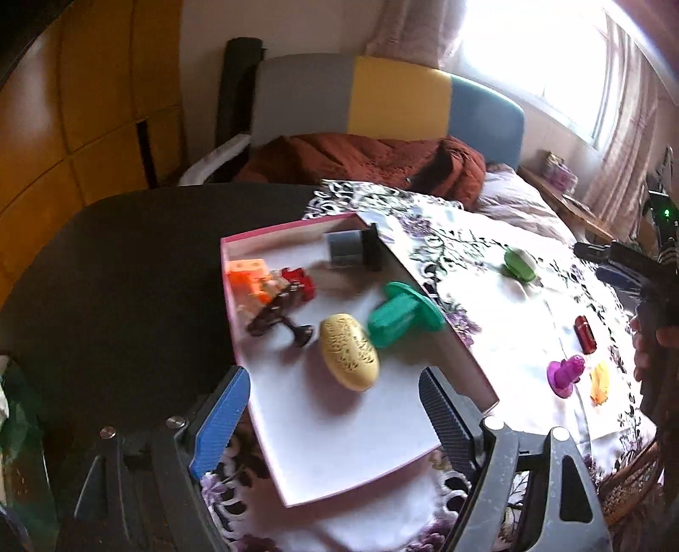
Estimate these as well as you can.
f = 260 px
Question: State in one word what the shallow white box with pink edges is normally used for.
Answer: Storage

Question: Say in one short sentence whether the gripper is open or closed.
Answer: The gripper is open.

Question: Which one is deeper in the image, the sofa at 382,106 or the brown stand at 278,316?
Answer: The sofa is deeper.

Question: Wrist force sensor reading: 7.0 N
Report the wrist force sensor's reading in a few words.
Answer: 7.0 N

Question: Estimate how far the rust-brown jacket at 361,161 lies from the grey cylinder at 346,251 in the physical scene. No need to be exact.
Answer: Straight line: 536 millimeters.

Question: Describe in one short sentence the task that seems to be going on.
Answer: Small objects seem to be being sorted between a shallow box and the table.

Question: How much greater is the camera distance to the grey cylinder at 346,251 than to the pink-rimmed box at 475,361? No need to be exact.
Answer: Just about 83 millimeters.

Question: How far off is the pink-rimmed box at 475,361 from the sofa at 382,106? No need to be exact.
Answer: About 938 millimeters.

